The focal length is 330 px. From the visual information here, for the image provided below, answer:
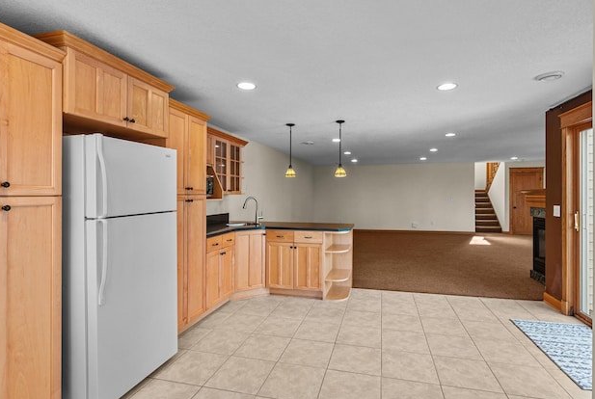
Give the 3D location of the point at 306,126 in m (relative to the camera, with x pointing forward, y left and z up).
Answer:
(5.06, -0.13, 1.12)

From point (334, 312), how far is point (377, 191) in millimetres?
7891

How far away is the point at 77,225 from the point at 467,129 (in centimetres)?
533

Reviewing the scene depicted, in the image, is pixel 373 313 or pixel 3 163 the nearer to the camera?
pixel 3 163

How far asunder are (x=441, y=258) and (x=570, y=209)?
135 inches

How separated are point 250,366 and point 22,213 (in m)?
1.86

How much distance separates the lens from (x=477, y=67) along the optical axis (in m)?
2.71

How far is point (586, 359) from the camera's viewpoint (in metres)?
2.66

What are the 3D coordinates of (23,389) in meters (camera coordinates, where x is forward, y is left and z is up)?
(1.77, 1.47, -1.02)

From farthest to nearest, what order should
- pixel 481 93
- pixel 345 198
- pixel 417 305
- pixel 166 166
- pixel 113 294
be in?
pixel 345 198 → pixel 417 305 → pixel 481 93 → pixel 166 166 → pixel 113 294

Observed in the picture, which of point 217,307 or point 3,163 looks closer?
point 3,163

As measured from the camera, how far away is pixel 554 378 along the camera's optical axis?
7.93 ft

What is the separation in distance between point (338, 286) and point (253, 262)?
1.33 meters

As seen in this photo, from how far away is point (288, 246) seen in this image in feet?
14.4

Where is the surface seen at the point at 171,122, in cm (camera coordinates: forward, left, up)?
(301, 115, 70)

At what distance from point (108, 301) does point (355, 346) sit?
2.03 m

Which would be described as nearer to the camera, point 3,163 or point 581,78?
point 3,163

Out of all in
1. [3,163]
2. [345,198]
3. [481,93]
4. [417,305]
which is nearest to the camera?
[3,163]

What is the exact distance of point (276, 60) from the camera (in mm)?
2581

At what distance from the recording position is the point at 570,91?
131 inches

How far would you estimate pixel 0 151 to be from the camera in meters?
1.66

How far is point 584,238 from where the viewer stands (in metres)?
3.50

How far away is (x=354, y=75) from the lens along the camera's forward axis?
291 cm
